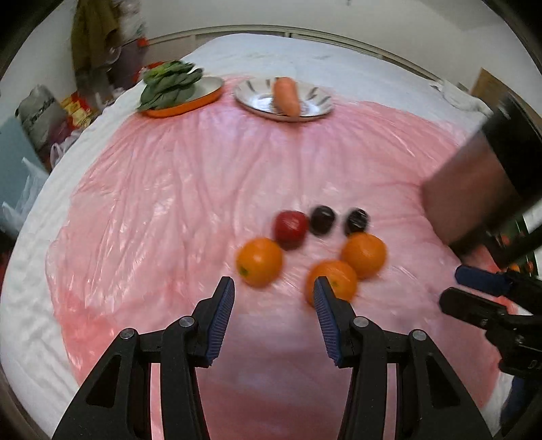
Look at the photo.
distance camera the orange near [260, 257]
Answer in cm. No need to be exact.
16 cm

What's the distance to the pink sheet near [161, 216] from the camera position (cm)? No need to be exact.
18 cm

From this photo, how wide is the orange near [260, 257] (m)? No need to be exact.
0.04 m

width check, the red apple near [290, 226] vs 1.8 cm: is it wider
yes

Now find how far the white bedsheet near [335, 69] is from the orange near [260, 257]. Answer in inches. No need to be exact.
27 in

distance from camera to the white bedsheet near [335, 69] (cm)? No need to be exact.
51 cm

